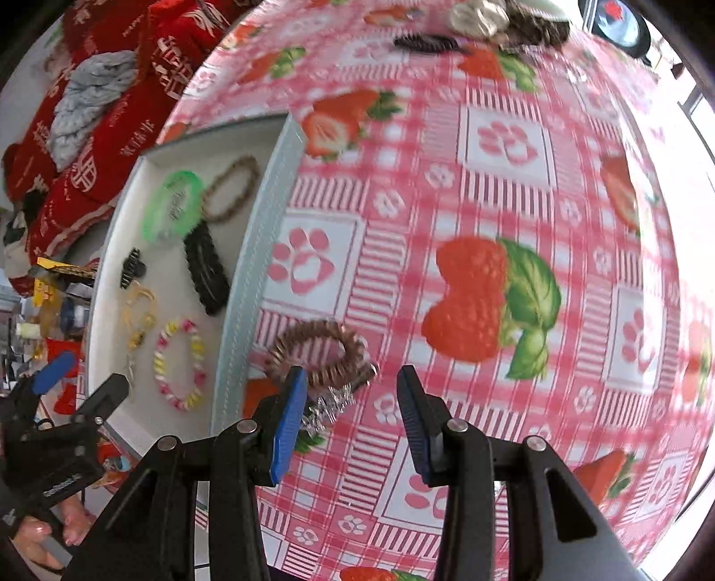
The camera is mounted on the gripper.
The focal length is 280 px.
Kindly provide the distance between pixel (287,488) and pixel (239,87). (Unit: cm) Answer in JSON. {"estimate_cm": 40.7}
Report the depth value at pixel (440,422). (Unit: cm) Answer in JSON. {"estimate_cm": 7.8}
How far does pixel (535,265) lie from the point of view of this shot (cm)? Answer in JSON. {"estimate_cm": 14.0}
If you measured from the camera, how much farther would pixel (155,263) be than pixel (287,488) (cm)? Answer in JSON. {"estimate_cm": 4.9}
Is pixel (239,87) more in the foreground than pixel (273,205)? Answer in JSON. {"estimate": false}
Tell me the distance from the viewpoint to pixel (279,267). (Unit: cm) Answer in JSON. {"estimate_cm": 17.9}
